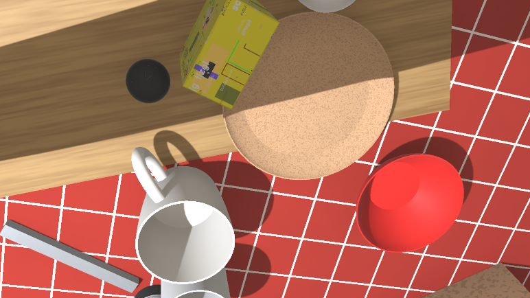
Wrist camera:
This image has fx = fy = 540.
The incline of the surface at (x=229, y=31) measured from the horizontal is 0 degrees.
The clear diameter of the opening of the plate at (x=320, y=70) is 5.6 in.
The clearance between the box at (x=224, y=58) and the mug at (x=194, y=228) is 2.8 in.
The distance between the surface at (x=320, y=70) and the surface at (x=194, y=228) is 7.0 in.
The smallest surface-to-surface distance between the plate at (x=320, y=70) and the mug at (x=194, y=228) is 1.3 in.
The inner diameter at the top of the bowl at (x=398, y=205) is 3.8 in.
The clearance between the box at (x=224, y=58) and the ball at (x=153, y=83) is 0.5 in.
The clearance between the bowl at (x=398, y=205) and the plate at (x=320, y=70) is 0.6 in.
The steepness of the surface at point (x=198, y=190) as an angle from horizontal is 87 degrees.
